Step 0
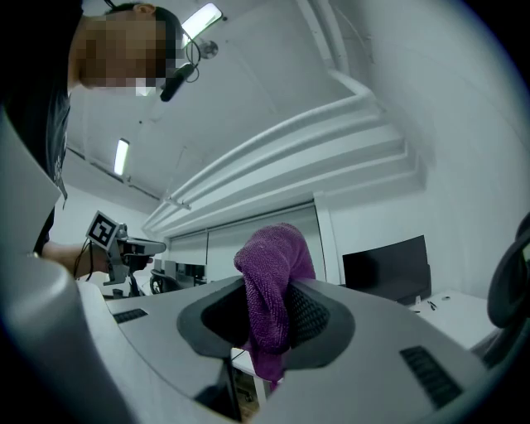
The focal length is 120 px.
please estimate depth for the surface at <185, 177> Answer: Maybe 252 cm.
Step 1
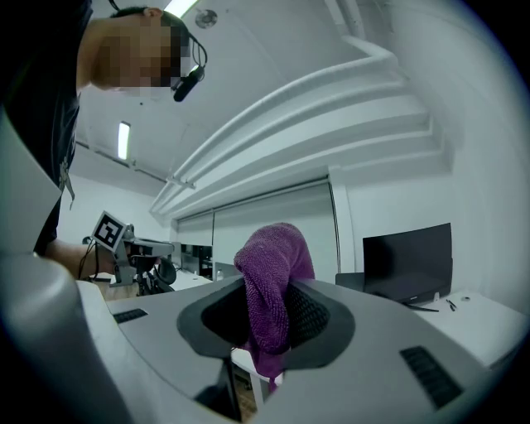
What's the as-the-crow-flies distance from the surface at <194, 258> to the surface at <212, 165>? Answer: I'd say 125 cm.
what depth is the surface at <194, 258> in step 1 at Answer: That's 153 cm.
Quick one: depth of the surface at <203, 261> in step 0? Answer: About 180 cm from the camera.
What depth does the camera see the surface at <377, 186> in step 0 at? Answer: 81 cm from the camera.
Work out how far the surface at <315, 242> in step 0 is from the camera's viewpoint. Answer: Estimated at 114 cm.
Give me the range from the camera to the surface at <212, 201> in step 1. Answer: The camera is 167 cm from the surface at <212, 201> in step 1.
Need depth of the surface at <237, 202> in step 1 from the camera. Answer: The surface at <237, 202> in step 1 sits about 162 cm away.
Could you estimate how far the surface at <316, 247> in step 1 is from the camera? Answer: Somewhere near 102 cm.
